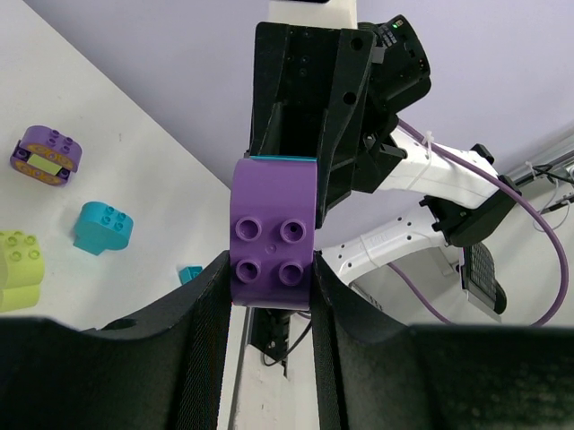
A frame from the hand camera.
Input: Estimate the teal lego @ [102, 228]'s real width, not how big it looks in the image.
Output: about 2.3 in
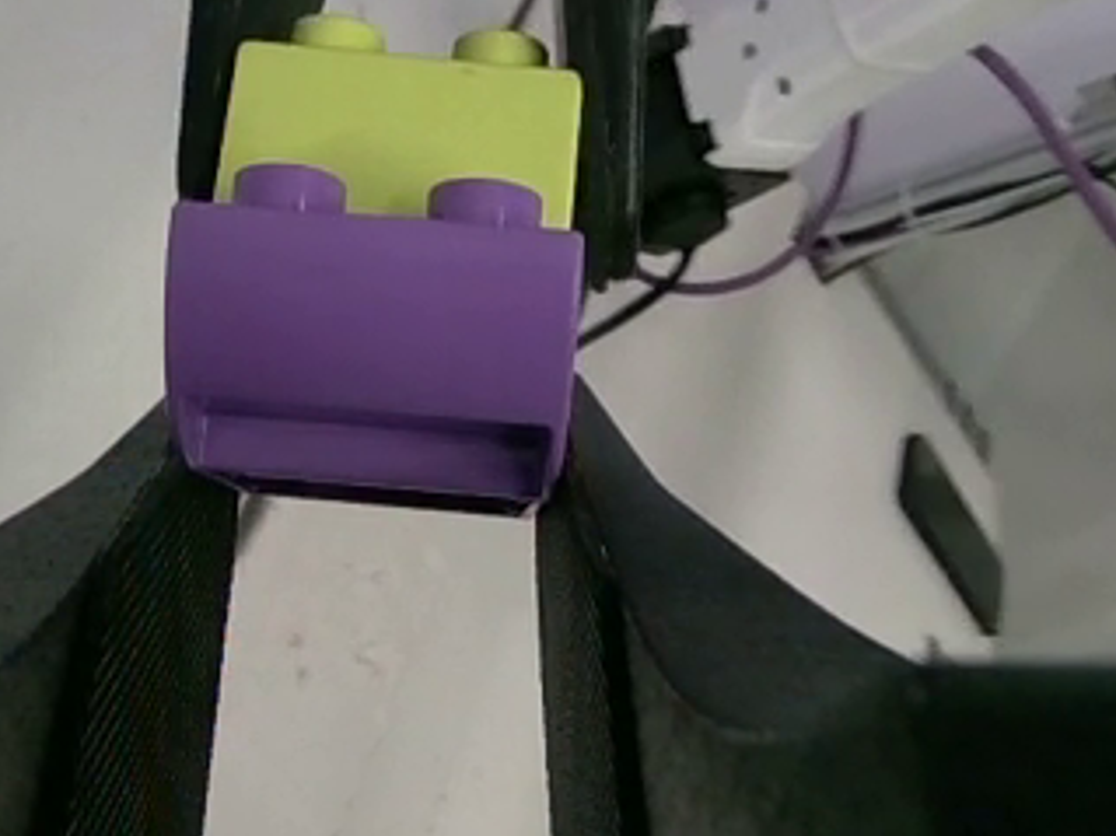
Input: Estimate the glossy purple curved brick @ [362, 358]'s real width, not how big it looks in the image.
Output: about 1.2 in
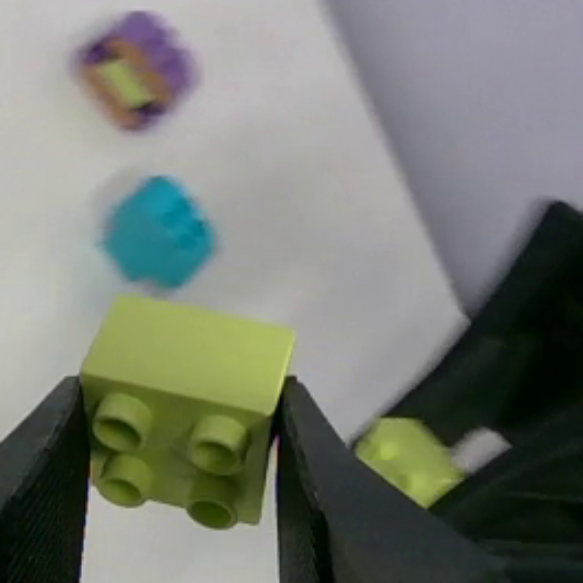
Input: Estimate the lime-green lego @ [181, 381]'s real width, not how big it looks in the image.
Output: about 1.2 in
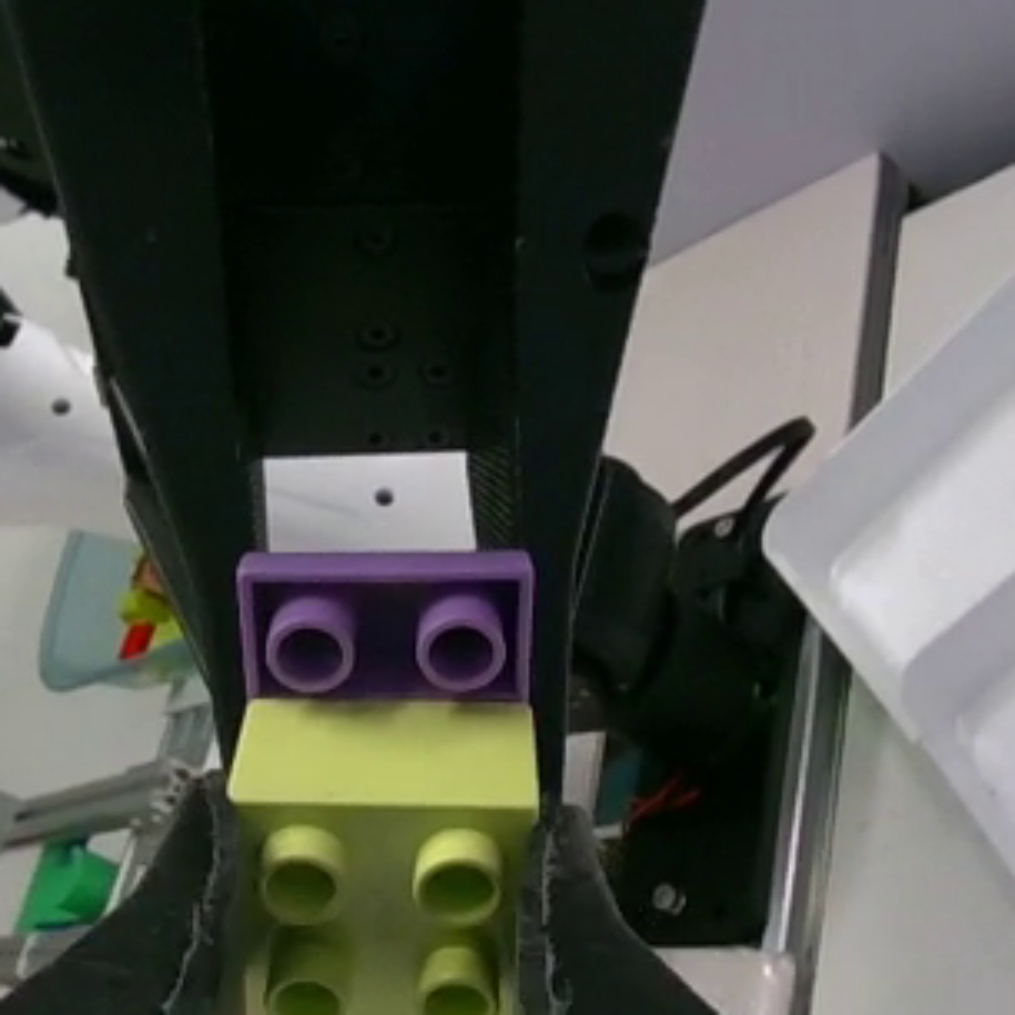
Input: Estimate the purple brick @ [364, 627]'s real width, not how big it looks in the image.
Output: about 0.7 in
